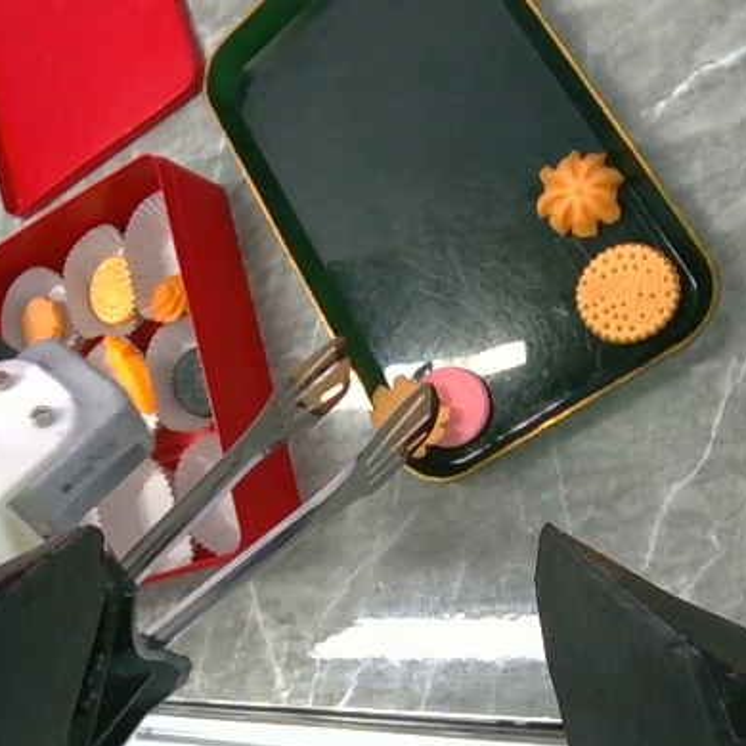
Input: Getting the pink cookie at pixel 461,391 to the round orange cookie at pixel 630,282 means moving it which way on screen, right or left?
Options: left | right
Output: right
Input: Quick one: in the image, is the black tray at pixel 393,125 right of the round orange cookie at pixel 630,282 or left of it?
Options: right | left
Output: left
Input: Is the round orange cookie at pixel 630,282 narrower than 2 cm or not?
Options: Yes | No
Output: No
